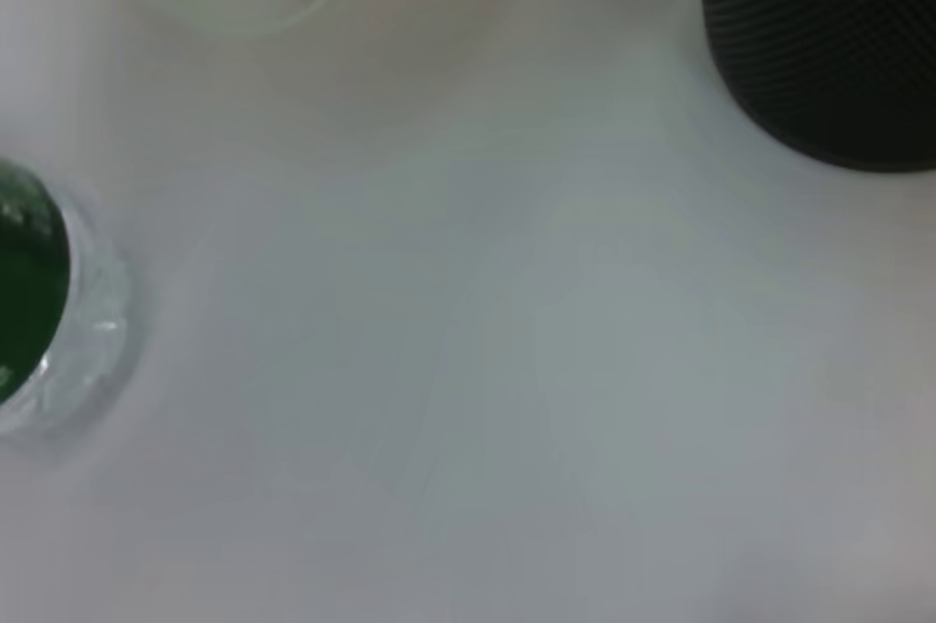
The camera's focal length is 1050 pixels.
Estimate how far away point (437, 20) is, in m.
0.24
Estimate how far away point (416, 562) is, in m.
0.21
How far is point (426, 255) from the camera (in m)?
0.23
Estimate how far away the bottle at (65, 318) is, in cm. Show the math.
Real size: about 4.9 cm
Edge pixels: (65, 194), (65, 423)
Size in pixels = 423 - 194 = 229 px
Depth = focal length * real size / size in pixels = 1050 * 4.9 / 229 = 22.5 cm
